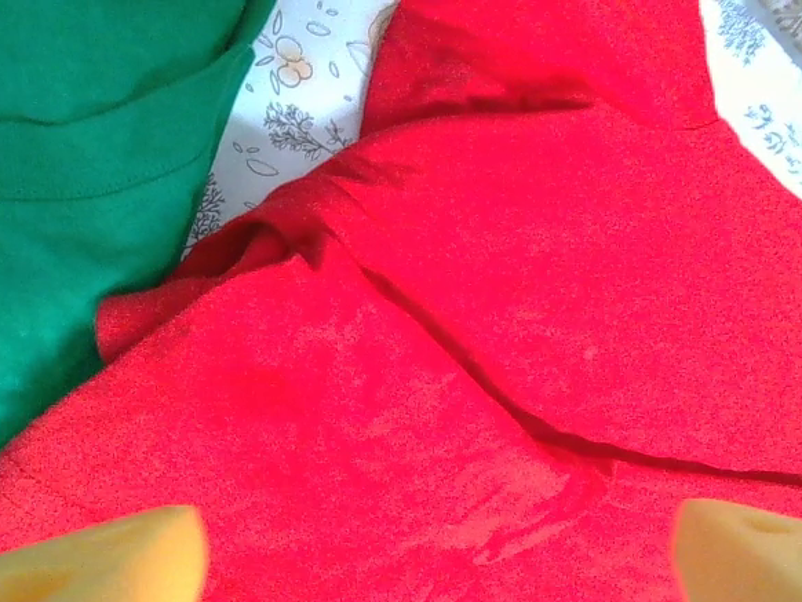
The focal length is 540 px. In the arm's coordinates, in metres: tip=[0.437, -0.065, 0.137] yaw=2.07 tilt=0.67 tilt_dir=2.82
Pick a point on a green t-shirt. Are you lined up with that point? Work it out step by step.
Green t-shirt: at (109, 95)
Where the gripper would land, going straight down: (286, 432)
Error right in the image ≈ -0.050 m
Error up in the image ≈ 0.100 m
Image right, in the arm's axes = (cos(yaw), sin(yaw)) = (cos(2.07), sin(2.07)) = (-0.479, 0.878)
Image up, in the arm's axes = (-sin(yaw), cos(yaw)) = (-0.878, -0.479)
Move = error right × image right + error up × image up = -0.050 × (-0.479, 0.878) + 0.100 × (-0.878, -0.479) = (-0.064, -0.092) m
Goal = tip + move = (0.437, -0.065) + (-0.064, -0.092) = (0.373, -0.157) m
Distance to move = √((-0.064)² + (-0.092)²) = 0.112 m
Lined up (within 0.02 m)? 0.112 ≥ 0.02, so no
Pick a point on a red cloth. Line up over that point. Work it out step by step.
Red cloth: at (440, 389)
Where the gripper would land, going straight down: (286, 432)
Error right in the image ≈ 0.059 m
Error up in the image ≈ 0.011 m
Image right, in the arm's axes = (cos(yaw), sin(yaw)) = (cos(2.07), sin(2.07)) = (-0.479, 0.878)
Image up, in the arm's axes = (-sin(yaw), cos(yaw)) = (-0.878, -0.479)
Move = error right × image right + error up × image up = 0.059 × (-0.479, 0.878) + 0.011 × (-0.878, -0.479) = (-0.038, 0.047) m
Goal = tip + move = (0.437, -0.065) + (-0.038, 0.047) = (0.399, -0.018) m
Distance to move = √((-0.038)² + 0.047²) = 0.060 m
Already lined up (within 0.02 m)? 0.060 ≥ 0.02, so no
